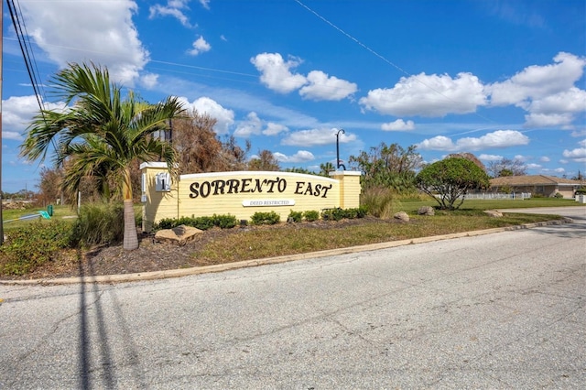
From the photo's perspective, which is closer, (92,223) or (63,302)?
(63,302)

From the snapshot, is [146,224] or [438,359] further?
[146,224]

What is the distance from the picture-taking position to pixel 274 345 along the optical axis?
376cm

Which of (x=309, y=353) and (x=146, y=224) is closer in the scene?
(x=309, y=353)

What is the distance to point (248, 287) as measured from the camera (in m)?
6.02

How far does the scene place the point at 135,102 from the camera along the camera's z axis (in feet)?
27.5

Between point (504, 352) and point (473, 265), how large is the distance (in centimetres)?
436

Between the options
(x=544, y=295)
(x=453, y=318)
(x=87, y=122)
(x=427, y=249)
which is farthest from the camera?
(x=427, y=249)

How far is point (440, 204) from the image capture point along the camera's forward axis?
23.6 meters

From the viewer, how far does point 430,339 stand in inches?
153

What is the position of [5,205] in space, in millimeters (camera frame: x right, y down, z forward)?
(-30368, 1114, 39625)

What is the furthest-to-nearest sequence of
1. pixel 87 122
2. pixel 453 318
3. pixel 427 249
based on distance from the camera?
pixel 427 249, pixel 87 122, pixel 453 318

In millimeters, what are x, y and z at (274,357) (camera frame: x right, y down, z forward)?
(-175, 1519, 3500)

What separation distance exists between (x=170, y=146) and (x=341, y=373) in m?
7.36

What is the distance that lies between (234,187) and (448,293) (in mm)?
9049

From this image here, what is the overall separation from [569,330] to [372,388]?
8.88 ft

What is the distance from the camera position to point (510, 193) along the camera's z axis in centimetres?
6512

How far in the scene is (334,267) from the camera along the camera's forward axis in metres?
7.55

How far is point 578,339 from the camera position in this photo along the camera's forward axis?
3887mm

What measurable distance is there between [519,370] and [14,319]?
5594 millimetres

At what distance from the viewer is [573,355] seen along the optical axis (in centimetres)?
351

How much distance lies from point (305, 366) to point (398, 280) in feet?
11.5

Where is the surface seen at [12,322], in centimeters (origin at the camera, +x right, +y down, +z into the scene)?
(-338, 154, 451)
